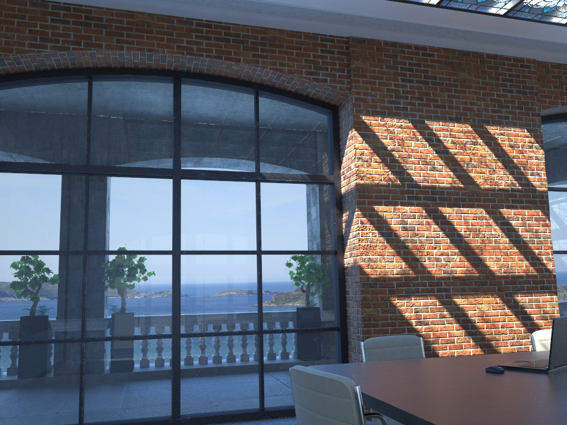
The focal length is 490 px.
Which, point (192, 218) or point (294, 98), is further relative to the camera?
point (294, 98)

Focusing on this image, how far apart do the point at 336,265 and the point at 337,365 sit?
250cm

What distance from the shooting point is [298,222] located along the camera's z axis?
5391mm

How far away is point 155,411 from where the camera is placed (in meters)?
4.76

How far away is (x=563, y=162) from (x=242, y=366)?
4.92 metres

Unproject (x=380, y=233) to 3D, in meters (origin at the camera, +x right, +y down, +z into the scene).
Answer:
(1.01, 0.01, 5.10)

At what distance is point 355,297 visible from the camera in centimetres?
509

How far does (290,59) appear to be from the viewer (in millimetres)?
5122

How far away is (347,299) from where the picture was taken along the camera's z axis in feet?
17.3

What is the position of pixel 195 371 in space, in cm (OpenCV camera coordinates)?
(-88, 140, 491)

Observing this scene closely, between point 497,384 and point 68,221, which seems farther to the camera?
point 68,221

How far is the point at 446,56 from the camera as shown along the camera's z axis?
561cm

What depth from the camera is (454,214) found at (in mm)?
5365

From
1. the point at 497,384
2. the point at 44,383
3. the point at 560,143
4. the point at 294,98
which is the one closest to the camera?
the point at 497,384

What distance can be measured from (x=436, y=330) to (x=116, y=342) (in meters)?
3.24

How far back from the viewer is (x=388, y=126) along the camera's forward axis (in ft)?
17.4

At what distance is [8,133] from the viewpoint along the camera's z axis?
15.5 feet

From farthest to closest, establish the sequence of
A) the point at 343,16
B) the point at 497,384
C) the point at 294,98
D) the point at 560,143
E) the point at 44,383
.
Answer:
the point at 560,143, the point at 294,98, the point at 343,16, the point at 44,383, the point at 497,384

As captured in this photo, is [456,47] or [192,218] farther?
[456,47]

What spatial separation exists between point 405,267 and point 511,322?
4.60 feet

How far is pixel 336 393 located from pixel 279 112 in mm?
4113

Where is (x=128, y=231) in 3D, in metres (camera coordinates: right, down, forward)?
(-1.55, -0.01, 4.91)

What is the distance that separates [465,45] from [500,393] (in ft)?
15.2
